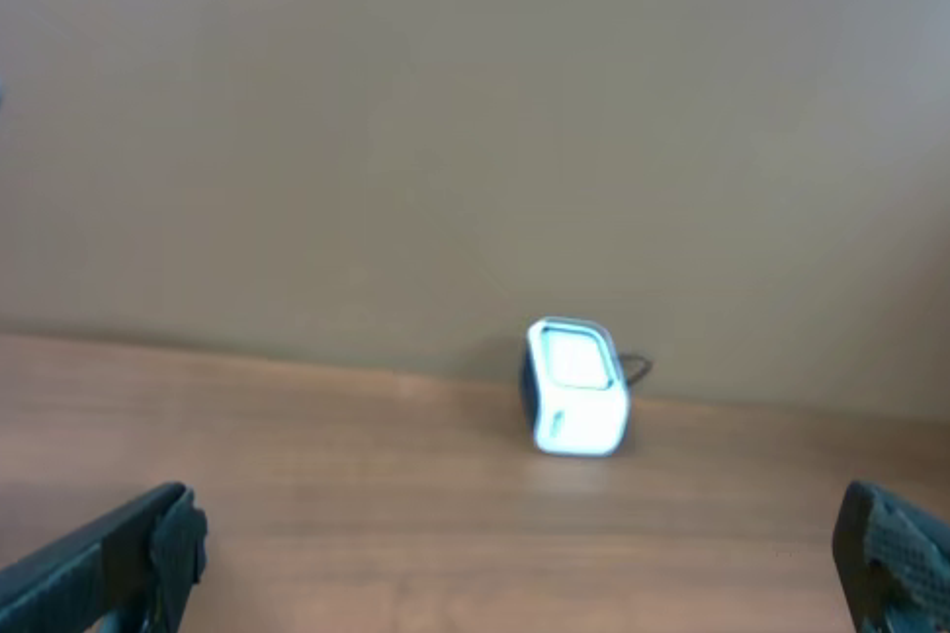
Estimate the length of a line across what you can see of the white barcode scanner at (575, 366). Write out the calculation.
True size ~ 14.6 cm
Opposite edges: (575, 319), (575, 454)
Apparent size = 454 - 319 = 135 px
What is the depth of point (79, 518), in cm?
42.4
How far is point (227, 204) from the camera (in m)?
0.602
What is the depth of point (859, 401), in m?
0.865
